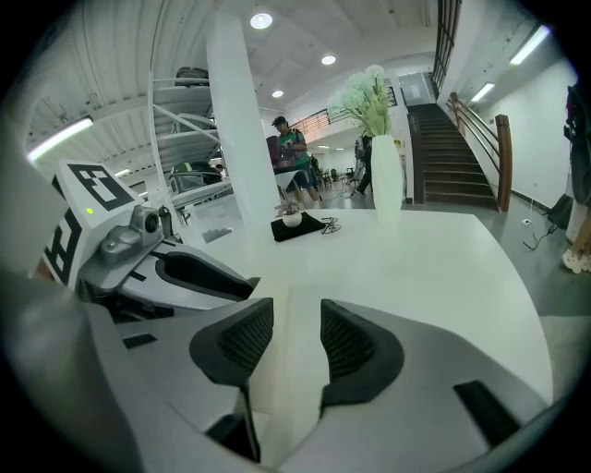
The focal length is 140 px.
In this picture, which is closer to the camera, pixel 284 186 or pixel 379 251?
pixel 379 251

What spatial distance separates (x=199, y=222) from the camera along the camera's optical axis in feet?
3.230

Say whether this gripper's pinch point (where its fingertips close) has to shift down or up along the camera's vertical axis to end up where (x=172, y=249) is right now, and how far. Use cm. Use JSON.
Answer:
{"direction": "up", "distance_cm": 3.6}

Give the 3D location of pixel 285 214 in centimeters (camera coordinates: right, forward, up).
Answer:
(-3.4, 42.7, 5.5)

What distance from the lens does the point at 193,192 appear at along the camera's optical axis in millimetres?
818

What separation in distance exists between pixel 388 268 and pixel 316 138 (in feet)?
22.899

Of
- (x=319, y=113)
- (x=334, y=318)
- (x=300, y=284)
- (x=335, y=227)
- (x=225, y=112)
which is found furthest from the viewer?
(x=319, y=113)

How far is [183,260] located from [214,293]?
5.4 cm

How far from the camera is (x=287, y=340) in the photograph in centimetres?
12.7

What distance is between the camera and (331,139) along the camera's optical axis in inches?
208.77

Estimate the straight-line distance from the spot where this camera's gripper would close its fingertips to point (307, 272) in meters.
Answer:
0.124

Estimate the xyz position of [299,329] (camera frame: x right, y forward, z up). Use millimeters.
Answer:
(3, 137, -107)

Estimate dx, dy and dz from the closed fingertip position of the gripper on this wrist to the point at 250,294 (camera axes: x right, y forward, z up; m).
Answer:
(-0.041, 0.029, -0.011)

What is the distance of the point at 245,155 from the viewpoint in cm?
82.3

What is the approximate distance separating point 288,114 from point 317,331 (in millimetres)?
8183

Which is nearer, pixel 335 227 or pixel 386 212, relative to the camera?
pixel 386 212

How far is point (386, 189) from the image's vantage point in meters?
0.283

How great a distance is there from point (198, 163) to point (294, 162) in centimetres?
120.2

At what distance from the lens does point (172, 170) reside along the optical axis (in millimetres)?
759

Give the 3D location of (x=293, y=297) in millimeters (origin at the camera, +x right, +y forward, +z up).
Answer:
(-5, 183, -90)

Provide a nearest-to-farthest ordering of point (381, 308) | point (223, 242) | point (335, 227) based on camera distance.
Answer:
point (381, 308), point (335, 227), point (223, 242)

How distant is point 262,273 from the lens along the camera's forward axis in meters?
0.251

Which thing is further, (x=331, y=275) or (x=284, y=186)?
(x=284, y=186)

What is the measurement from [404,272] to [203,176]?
1214 mm

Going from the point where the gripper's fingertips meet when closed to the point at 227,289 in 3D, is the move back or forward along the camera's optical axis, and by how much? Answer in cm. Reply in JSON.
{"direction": "forward", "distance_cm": 2.4}

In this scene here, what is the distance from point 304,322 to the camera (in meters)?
0.144

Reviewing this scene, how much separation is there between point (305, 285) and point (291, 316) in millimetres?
54
